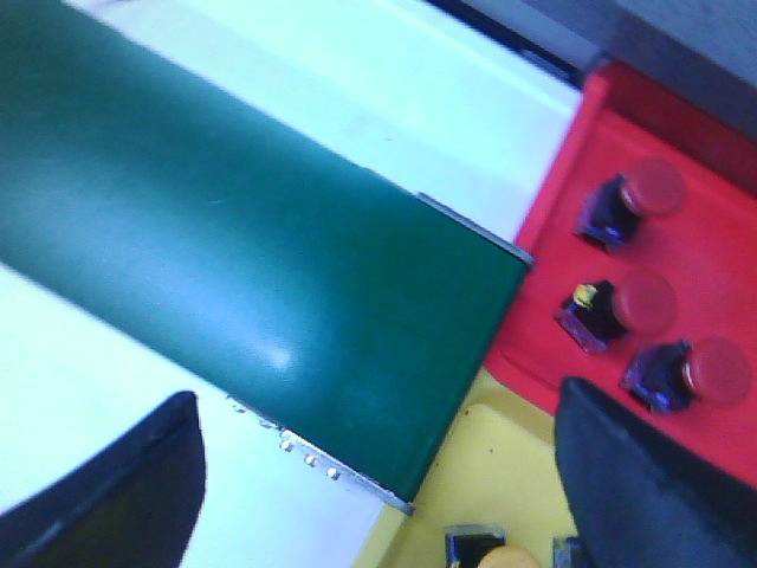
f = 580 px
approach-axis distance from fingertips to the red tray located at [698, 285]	31 cm
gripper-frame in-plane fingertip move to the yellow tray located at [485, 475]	7 cm to the right, 19 cm down
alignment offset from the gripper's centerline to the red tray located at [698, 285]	23 cm to the right, 9 cm down
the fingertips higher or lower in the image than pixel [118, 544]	higher
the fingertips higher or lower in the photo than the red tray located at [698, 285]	lower
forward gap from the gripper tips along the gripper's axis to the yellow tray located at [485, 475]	21 cm
